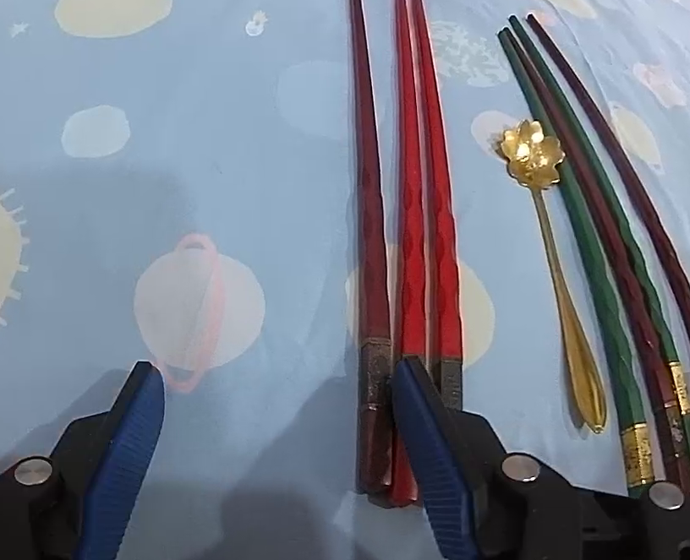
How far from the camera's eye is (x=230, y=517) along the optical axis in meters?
0.110

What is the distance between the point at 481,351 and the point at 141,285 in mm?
98

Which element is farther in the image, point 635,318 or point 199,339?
point 635,318

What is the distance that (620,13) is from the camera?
320 millimetres

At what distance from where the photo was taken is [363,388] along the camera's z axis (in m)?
0.133

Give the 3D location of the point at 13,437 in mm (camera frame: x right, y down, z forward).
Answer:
(-78, 40, 103)

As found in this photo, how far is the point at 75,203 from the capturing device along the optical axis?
5.43 inches

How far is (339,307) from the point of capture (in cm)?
14.4

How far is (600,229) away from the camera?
0.187 metres

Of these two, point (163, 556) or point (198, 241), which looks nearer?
point (163, 556)

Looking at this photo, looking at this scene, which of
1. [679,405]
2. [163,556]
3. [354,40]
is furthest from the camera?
[354,40]

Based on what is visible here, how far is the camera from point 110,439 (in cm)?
8.4

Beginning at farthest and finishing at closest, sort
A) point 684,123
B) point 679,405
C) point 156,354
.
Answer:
point 684,123
point 679,405
point 156,354

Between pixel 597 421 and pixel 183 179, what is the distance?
5.75 inches

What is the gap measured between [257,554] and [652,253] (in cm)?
18.3

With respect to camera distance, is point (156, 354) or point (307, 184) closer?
point (156, 354)

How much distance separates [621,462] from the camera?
141 mm

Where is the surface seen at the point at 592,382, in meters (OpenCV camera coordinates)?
(0.078, 0.033, 0.149)

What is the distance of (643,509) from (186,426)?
0.099m

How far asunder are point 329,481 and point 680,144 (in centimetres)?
25.6

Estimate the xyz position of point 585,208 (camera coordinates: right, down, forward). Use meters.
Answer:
(0.096, -0.026, 0.190)

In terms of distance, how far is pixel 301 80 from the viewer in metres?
0.186
